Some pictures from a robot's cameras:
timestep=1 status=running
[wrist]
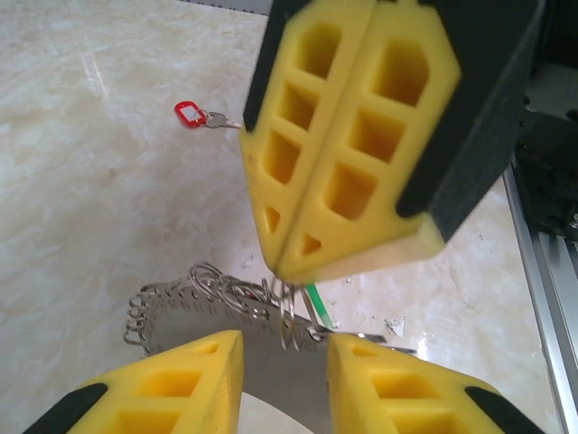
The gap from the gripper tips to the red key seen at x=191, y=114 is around 33 centimetres.
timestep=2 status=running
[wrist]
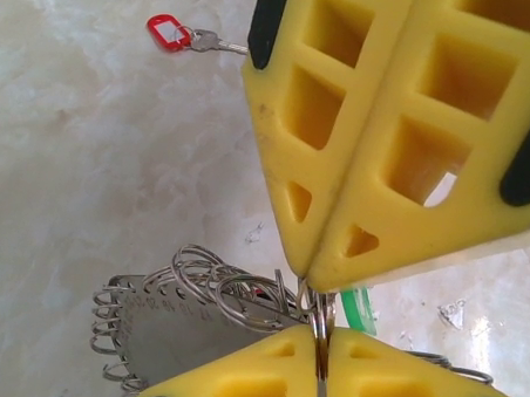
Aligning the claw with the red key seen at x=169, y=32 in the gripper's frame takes 12 centimetres to the left and 2 centimetres up.
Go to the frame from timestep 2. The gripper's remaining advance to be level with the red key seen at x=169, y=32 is 30 centimetres.
